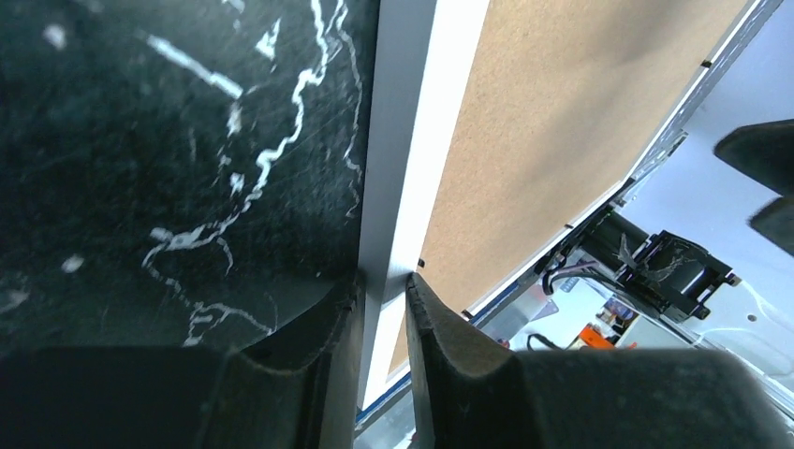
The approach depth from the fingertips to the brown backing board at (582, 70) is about 3 in.
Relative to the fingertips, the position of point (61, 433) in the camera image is lower.
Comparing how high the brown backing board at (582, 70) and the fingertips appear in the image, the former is higher.
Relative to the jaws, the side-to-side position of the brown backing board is 3 in right.
